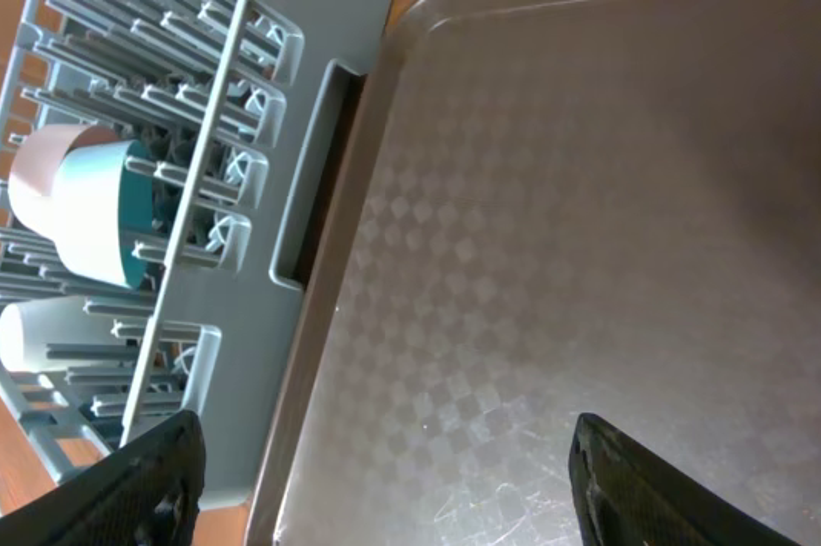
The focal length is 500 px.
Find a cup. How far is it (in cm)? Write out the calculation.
Position in the image: (100, 194)
Endpoints: (102, 144), (102, 281)
Size in pixels = 281 − 144 = 137 px
Actual size ≈ 10.2 cm
Distance = focal length × actual size ÷ size in pixels = 500 × 10.2 ÷ 137 = 37.2 cm
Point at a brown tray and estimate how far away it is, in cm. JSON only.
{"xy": [602, 255], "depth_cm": 22.8}
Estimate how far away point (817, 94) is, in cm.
18.7
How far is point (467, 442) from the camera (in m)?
0.254
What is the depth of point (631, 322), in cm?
21.5
